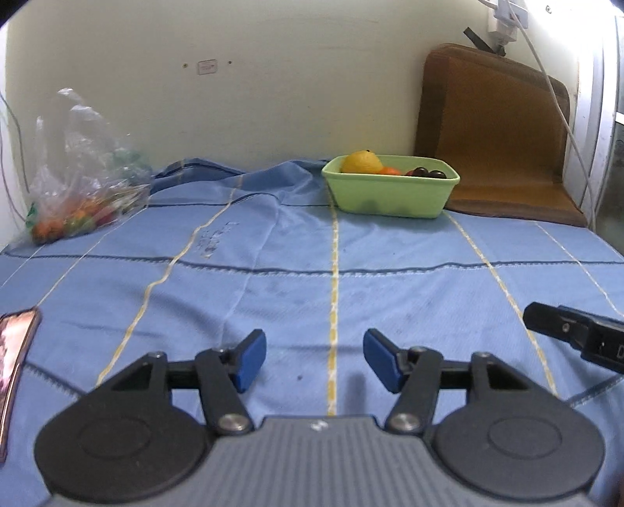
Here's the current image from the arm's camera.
Query: Judge whether the spot at (466, 152) lies more than 0.8 meters away from the camera.
a) No
b) Yes
Result: a) No
Query: Judge whether the spot at (172, 146) lies more than 0.2 meters away from the camera.
a) No
b) Yes
Result: b) Yes
Query: Judge whether the spot at (224, 156) lies more than 0.24 meters away from the camera.
a) No
b) Yes
Result: b) Yes
Query: Judge whether the spot at (415, 166) lies more than 0.3 meters away from the camera.
a) No
b) Yes
Result: b) Yes
Query: Judge whether the spot at (448, 175) lies more than 0.3 meters away from the camera.
a) Yes
b) No
Result: a) Yes
Query: Judge whether the spot at (378, 464) lies more than 0.025 meters away from the camera.
a) No
b) Yes
Result: b) Yes
